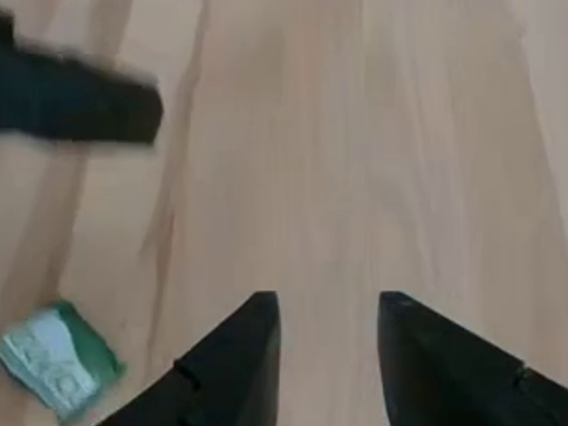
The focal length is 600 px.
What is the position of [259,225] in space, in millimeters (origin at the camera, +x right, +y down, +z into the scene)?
(-12, 6, 281)

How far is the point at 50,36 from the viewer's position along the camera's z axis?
0.341m

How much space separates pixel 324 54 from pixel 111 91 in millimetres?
212

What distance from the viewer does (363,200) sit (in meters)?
0.291

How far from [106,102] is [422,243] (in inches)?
6.91

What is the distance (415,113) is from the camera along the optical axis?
1.055 ft

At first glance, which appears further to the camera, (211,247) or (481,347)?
(211,247)

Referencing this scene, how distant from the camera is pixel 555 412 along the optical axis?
63 millimetres

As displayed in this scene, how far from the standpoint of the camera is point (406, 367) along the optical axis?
8.8cm

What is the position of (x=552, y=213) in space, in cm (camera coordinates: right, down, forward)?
(13.0, 0.0, 29.2)

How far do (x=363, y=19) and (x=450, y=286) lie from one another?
176 millimetres

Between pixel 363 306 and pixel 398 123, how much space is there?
108 mm

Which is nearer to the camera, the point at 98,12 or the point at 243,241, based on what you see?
the point at 243,241

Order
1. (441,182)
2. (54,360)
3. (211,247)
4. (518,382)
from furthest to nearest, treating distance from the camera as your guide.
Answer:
(441,182), (211,247), (54,360), (518,382)

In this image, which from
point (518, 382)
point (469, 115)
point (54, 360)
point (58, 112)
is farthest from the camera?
point (469, 115)

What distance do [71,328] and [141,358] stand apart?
32 mm

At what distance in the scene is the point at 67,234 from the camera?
27.4cm

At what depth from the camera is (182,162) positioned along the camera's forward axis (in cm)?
29.8

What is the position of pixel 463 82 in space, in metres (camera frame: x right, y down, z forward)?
(0.100, -0.073, 0.335)

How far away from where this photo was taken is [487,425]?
0.064 m

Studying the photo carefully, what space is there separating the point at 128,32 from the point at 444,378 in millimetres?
319

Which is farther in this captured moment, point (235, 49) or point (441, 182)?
point (235, 49)

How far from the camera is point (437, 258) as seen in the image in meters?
0.276
